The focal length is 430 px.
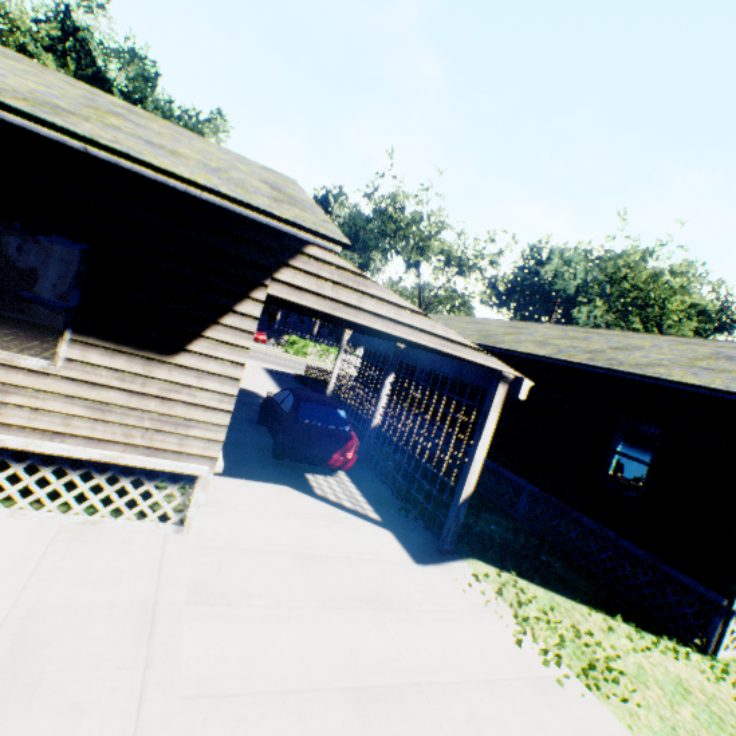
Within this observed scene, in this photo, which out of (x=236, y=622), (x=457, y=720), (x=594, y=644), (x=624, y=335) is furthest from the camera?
(x=624, y=335)

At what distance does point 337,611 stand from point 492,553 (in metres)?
4.66

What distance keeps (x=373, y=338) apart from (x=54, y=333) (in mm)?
9633

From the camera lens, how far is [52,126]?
398 centimetres

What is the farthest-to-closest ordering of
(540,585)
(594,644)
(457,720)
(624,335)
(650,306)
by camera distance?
(650,306) → (624,335) → (540,585) → (594,644) → (457,720)

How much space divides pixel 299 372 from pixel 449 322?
1316 cm

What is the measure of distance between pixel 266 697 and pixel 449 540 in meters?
4.91

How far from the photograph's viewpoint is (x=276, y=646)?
4.64 meters

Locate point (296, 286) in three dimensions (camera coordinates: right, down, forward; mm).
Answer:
(-1013, -1171, 6233)

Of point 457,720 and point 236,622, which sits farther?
point 236,622

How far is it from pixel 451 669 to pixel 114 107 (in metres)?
10.1

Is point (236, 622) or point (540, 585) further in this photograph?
point (540, 585)

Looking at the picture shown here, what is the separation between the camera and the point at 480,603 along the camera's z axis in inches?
266

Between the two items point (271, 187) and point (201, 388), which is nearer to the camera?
point (201, 388)

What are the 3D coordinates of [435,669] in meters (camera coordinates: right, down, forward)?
(0.80, 3.58, 4.99)

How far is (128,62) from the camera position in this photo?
63.5 metres

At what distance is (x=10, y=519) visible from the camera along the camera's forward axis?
18.0 ft

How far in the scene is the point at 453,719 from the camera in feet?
14.3

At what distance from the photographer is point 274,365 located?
1186 inches

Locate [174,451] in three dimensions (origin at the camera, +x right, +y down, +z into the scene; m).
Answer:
(-2.68, 1.16, 6.02)

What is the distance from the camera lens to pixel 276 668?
14.3ft

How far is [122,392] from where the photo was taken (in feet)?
18.6

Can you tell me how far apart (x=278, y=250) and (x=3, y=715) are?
17.4 ft
